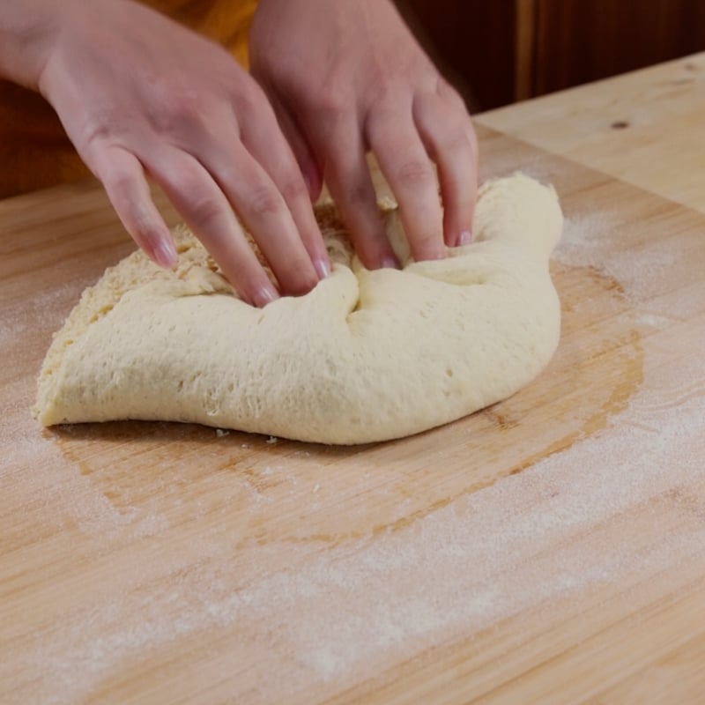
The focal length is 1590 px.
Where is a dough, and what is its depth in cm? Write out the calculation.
Pixel: (320, 333)
Edges: (42, 377), (558, 302)
Size in the image = √((558 − 42)² + (377 − 302)²) = 521 px
Actual size ≈ 26.0 cm
Depth = focal length × actual size ÷ size in the image = 1590 × 26.0 ÷ 521 = 79.3 cm
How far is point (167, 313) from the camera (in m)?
0.803
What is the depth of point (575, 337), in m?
0.852
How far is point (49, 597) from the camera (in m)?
0.697
